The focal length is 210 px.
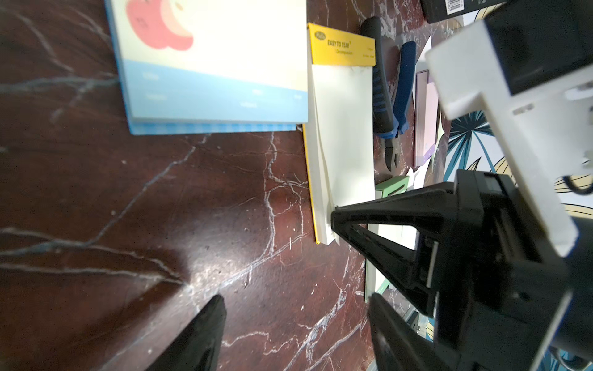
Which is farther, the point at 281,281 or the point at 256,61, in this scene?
the point at 281,281

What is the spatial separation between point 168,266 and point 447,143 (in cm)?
75.5

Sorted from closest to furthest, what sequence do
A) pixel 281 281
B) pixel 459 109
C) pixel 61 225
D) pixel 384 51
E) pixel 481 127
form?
pixel 61 225, pixel 459 109, pixel 281 281, pixel 384 51, pixel 481 127

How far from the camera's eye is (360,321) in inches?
10.79

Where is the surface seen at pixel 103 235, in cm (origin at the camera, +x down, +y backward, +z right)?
(1.8, -7.9, -7.3)

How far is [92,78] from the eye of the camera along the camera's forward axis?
2.83 inches

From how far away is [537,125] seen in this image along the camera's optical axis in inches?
3.05

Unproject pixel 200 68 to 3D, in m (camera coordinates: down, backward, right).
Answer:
(-0.043, -0.083, -0.038)

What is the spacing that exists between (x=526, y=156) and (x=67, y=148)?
0.169 metres

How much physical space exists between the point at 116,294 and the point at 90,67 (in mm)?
80

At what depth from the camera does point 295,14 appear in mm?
115

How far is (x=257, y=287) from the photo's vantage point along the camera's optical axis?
0.138 metres

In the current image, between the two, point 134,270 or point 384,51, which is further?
point 384,51

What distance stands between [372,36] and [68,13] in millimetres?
202

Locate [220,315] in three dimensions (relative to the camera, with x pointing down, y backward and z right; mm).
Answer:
(52, -89, -32)

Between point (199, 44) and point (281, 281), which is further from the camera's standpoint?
point (281, 281)

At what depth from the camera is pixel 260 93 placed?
10.5cm

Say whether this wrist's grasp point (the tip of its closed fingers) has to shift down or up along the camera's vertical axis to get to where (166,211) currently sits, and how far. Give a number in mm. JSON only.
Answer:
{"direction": "up", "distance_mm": 39}

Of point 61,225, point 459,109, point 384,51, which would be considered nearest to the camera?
point 61,225

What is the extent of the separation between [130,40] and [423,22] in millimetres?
412

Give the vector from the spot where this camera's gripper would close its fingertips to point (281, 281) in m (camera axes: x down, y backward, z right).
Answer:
(0.017, -0.059, -0.010)

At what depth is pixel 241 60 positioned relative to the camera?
9.5 cm

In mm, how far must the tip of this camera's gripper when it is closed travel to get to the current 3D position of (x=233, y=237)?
49

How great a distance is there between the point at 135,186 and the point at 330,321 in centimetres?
21.2

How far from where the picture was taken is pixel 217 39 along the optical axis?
0.283ft

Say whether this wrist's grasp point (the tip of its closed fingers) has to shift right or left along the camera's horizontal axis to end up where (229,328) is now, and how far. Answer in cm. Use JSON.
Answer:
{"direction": "left", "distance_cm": 4.0}

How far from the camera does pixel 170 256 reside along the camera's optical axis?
97mm
